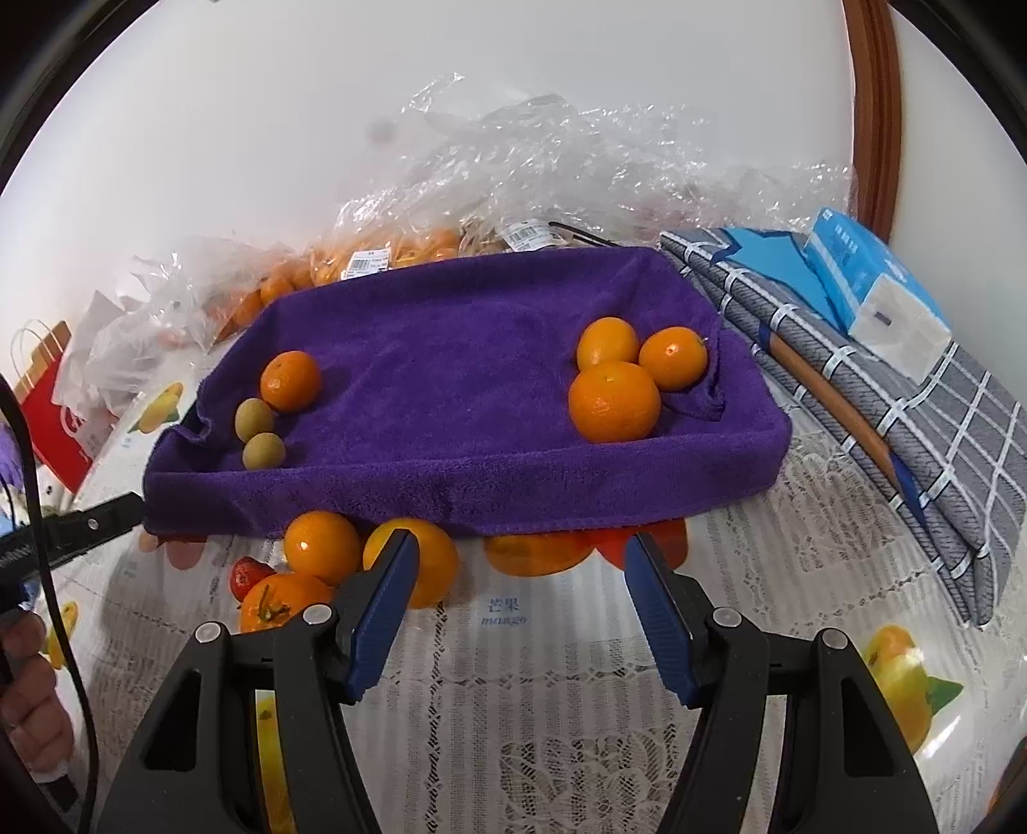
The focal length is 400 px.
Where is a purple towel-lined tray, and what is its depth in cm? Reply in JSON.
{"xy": [440, 418], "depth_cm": 20.4}
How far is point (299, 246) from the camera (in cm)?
39.9
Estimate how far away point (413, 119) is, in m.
0.32
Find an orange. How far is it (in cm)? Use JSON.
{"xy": [611, 401], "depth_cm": 16.1}
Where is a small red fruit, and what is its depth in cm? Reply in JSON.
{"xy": [248, 571], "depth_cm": 12.9}
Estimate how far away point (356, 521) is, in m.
0.15
